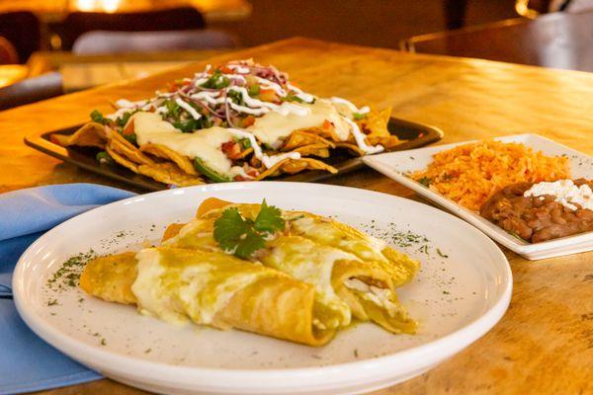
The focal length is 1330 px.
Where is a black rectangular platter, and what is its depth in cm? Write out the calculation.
Location: (146, 183)
Edges: (28, 144), (440, 138)
Apparent span = √((440 − 28)² + (144 − 138)²) = 412 px
Physical span ≈ 33.2 cm
Distance from the camera = focal length × physical span ÷ apparent span = 1330 × 33.2 ÷ 412 = 107.2 cm
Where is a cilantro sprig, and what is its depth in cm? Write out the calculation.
Location: (246, 230)
Edges: (216, 240), (282, 218)
Apparent span = √((282 − 216)² + (240 − 218)²) = 70 px
Physical span ≈ 4.0 cm
Distance from the camera = focal length × physical span ÷ apparent span = 1330 × 4.0 ÷ 70 = 76.0 cm
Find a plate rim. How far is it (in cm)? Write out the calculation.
Location: (257, 375)
Edges: (24, 316), (506, 308)
Apparent span = √((506 − 24)² + (316 − 308)²) = 482 px
Physical span ≈ 25.4 cm
Distance from the camera = focal length × physical span ÷ apparent span = 1330 × 25.4 ÷ 482 = 70.1 cm
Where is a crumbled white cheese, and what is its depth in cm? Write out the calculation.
Location: (564, 194)
Edges: (527, 190), (592, 197)
Apparent span = √((592 − 527)² + (197 − 190)²) = 65 px
Physical span ≈ 4.4 cm
Distance from the camera = focal length × physical span ÷ apparent span = 1330 × 4.4 ÷ 65 = 90.0 cm
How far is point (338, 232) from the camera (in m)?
0.774
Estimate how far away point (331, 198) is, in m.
0.912
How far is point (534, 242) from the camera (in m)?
0.863
